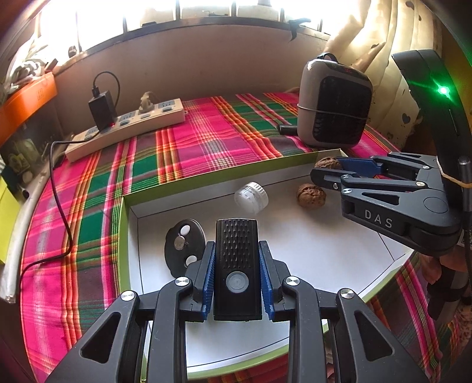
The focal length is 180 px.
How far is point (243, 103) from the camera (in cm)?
35.3
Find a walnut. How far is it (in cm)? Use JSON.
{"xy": [311, 195], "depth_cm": 15.6}
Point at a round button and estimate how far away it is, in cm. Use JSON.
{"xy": [237, 282], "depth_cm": 9.4}
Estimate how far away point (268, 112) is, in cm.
32.3
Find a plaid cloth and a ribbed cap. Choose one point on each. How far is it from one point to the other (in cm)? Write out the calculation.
Plaid cloth: at (206, 132), depth: about 26.4 cm
Ribbed cap: at (251, 196), depth: about 14.9 cm
Offset in the image plane: about 11.6 cm
Depth offset = 26.4 - 14.9 = 11.5 cm
Straight-line distance = sqrt(offset in the image plane^2 + depth offset^2) = sqrt(11.6^2 + 11.5^2) = 16.3 cm
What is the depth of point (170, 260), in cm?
12.5
